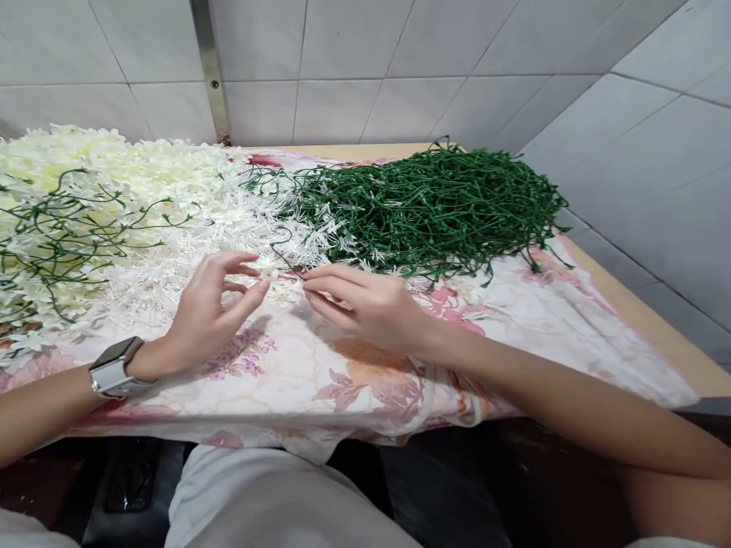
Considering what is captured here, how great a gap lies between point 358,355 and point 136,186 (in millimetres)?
374

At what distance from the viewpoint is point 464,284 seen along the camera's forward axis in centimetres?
35.4

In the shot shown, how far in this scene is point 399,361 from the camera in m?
0.265

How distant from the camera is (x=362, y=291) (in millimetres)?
187

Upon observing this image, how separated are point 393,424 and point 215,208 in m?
0.370

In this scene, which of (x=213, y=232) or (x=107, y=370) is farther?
(x=213, y=232)

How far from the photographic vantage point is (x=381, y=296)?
183mm

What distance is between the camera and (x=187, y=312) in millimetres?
149

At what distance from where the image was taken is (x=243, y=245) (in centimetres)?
25.5

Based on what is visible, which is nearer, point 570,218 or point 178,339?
point 178,339

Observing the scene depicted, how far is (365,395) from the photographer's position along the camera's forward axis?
0.764 feet

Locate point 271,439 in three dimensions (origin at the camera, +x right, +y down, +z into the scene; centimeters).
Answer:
(-13.9, 34.5, 35.1)

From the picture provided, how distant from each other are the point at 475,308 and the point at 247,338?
0.256 metres

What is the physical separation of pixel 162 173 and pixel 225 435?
20.92 inches

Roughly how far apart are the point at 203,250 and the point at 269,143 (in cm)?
43.1

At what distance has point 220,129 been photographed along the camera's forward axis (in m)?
0.447

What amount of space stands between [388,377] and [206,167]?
1.359ft

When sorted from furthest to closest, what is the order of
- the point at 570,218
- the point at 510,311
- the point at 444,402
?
the point at 570,218 → the point at 510,311 → the point at 444,402

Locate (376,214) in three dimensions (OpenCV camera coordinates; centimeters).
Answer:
(1.0, -9.6, 32.4)

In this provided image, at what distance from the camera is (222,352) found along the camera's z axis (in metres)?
0.206

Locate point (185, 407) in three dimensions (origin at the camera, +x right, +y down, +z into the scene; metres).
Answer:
(-0.150, 0.158, 0.167)

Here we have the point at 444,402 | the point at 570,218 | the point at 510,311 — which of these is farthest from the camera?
the point at 570,218
